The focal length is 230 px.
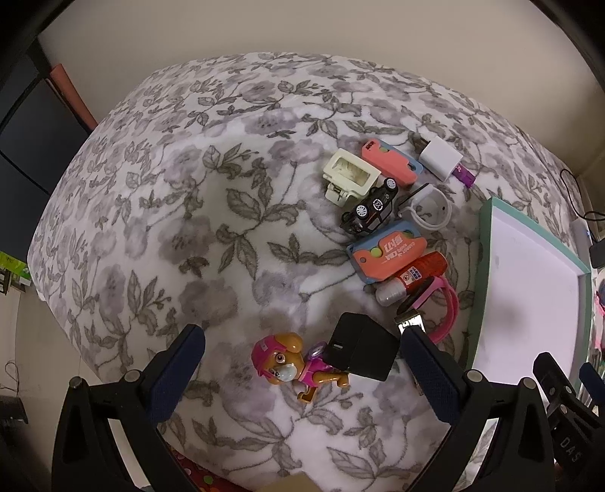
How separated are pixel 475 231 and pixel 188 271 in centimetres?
32.2

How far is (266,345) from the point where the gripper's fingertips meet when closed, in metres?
0.051

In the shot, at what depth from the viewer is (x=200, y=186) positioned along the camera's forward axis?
254 mm

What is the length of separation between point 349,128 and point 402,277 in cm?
20.5

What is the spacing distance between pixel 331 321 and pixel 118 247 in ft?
0.925

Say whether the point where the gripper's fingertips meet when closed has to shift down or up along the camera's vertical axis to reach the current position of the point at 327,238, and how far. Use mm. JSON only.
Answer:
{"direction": "up", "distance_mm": 56}

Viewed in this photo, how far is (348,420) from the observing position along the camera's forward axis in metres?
0.166

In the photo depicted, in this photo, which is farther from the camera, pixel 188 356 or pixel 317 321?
pixel 317 321

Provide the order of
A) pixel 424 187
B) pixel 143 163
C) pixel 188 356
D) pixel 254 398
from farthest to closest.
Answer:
1. pixel 143 163
2. pixel 424 187
3. pixel 254 398
4. pixel 188 356

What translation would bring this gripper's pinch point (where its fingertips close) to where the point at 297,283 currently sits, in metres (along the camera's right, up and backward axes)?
(-0.004, 0.013, -0.079)

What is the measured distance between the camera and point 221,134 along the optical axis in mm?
276

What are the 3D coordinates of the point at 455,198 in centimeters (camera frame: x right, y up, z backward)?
(18.4, 7.3, -22.7)

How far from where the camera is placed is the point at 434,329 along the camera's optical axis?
18.7 cm

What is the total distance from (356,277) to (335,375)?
90 millimetres

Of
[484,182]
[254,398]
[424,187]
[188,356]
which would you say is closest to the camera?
[188,356]

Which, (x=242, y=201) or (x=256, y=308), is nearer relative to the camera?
(x=256, y=308)

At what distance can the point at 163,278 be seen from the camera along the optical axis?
0.722 ft

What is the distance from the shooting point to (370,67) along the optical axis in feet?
1.075

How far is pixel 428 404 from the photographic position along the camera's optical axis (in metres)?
0.164

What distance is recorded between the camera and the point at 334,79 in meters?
0.314

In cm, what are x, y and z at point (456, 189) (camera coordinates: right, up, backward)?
(19.1, 8.8, -23.1)

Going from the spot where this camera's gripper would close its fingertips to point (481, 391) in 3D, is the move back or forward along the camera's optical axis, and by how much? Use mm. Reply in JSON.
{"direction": "back", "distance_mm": 78}

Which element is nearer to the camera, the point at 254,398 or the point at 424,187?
the point at 254,398

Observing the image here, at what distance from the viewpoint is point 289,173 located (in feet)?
0.816

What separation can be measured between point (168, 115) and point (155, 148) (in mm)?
100

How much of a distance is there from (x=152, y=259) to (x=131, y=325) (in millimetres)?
81

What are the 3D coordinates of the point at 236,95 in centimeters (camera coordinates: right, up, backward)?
(-11.4, 28.6, -31.8)
